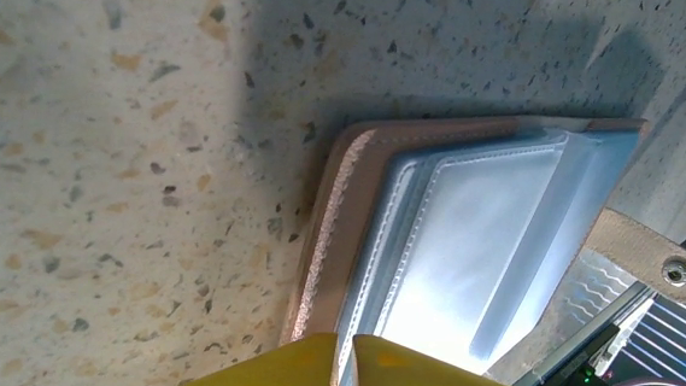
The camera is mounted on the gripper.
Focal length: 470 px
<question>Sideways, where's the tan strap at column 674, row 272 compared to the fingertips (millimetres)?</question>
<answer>My estimate is 128 mm to the right.</answer>
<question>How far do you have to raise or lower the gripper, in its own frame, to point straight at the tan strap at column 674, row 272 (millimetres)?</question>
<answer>Move 39 mm down.</answer>
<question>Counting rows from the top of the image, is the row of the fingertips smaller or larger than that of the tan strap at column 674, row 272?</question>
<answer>The row number is larger for the fingertips.</answer>
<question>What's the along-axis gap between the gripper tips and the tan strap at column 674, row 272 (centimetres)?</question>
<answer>8.1 cm or so.</answer>
